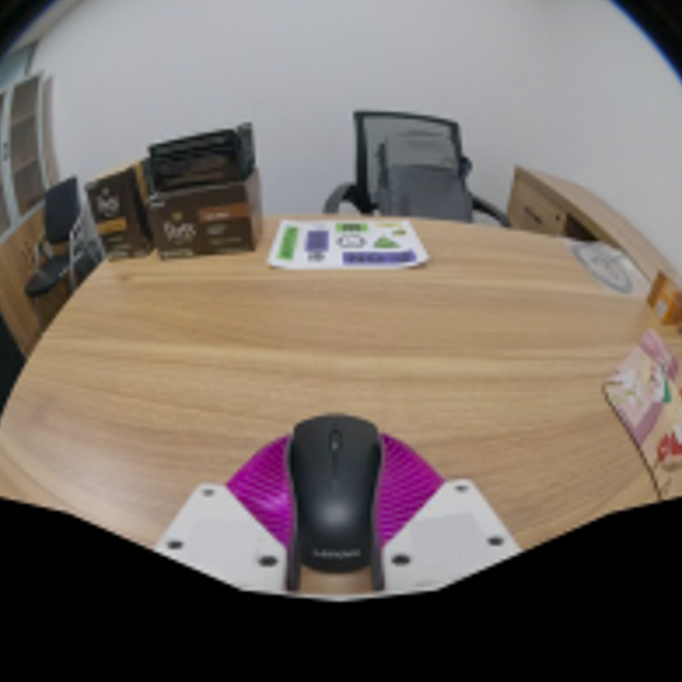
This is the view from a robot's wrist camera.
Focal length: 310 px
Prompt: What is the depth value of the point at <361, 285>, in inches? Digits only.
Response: 13.1

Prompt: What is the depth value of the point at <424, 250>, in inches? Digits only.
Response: 15.5

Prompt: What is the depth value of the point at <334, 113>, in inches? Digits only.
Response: 45.7

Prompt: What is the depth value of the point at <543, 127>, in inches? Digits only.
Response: 41.5

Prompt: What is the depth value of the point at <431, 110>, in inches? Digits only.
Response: 43.9

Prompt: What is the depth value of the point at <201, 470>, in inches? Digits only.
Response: 7.2

